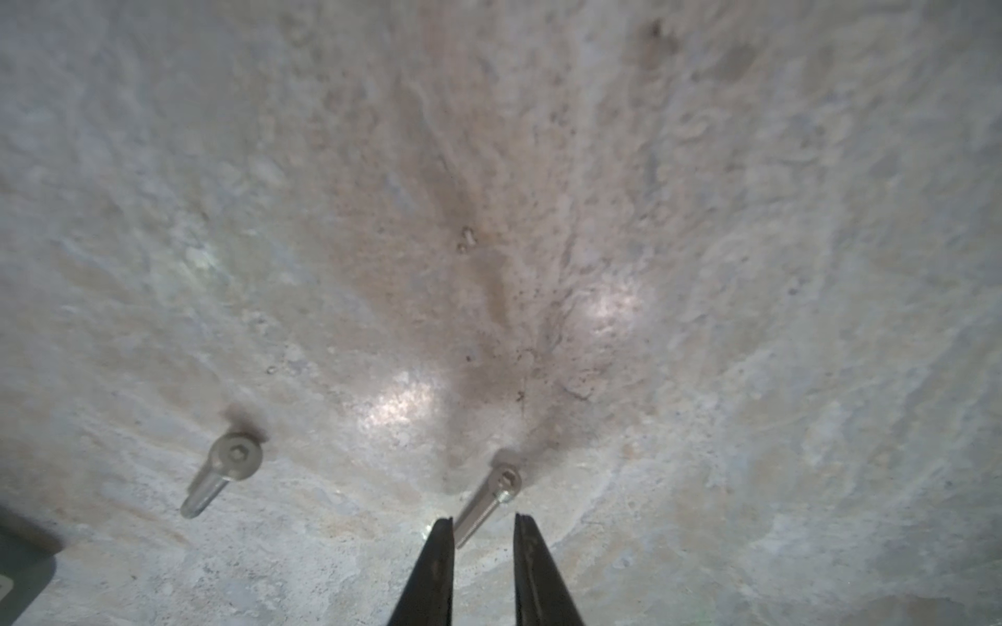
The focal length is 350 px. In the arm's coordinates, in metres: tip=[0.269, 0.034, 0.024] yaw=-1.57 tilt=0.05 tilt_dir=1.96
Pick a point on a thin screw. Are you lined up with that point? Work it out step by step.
Thin screw: at (502, 485)
Where the gripper would land: (481, 504)
Gap right in the picture: about 0.006 m
Gap up in the picture: about 0.008 m
Picture right, in the arm's axes = (cos(yaw), sin(yaw)) = (cos(-1.57), sin(-1.57)) = (0.001, -1.000)
Picture up, in the arm's axes = (-sin(yaw), cos(yaw)) = (1.000, 0.001)
Move = gap right * picture right + gap up * picture up = 0.006 * (0.001, -1.000) + 0.008 * (1.000, 0.001) = (0.008, -0.006) m
New position = tip + move = (0.269, 0.034) + (0.008, -0.006) = (0.277, 0.028) m
Distance to move = sqrt(0.008^2 + (-0.006)^2) = 0.010 m
Lined up (within 0.02 m)? 0.010 < 0.02, so yes
